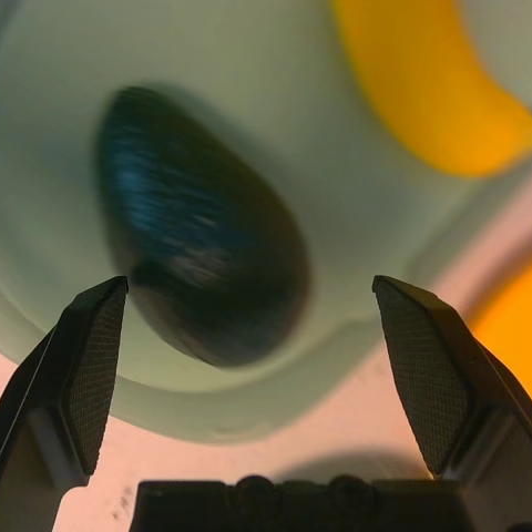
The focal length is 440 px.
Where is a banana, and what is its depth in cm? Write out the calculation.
Position in the image: (426, 83)
Endpoints: (383, 122), (472, 47)
Apparent span = √((472 − 383)² + (122 − 47)²) = 116 px
Physical span ≈ 4.7 cm
Depth = focal length × physical span ÷ apparent span = 440 × 4.7 ÷ 116 = 17.8 cm
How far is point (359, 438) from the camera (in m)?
0.231
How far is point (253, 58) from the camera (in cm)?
16.4
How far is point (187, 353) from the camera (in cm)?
19.0
